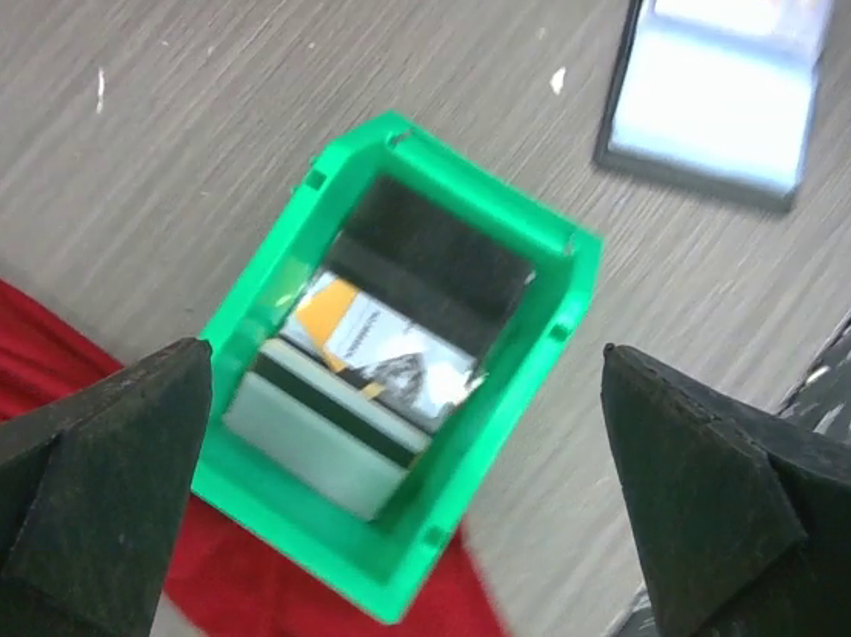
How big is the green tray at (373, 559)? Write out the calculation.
Physical size ≈ 17.8 cm
Edge pixels: (262, 539), (487, 173)
Size in the image = √((487 − 262)² + (539 − 173)²) = 430 px
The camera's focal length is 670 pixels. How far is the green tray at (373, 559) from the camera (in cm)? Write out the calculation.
Depth = focal length × physical size ÷ size in the image = 670 × 17.8 ÷ 430 = 27.7 cm
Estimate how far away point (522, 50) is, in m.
0.35
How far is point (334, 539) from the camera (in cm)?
26.2
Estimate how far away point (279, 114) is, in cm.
34.3
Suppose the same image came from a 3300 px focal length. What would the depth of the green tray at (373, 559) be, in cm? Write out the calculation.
Depth = focal length × physical size ÷ size in the image = 3300 × 17.8 ÷ 430 = 136.6 cm
